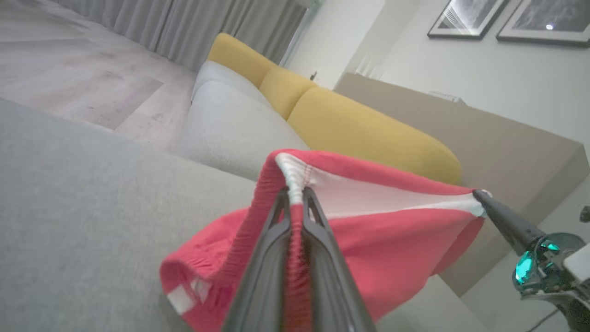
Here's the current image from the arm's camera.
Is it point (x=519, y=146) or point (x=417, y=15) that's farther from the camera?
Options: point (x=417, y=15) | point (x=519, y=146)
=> point (x=417, y=15)
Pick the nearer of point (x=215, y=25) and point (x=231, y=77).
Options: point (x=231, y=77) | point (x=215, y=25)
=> point (x=231, y=77)
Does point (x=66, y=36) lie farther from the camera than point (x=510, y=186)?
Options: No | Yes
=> Yes
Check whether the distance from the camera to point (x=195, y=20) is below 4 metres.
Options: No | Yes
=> Yes
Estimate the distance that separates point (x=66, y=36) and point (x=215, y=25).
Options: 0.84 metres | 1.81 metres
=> 1.81 metres
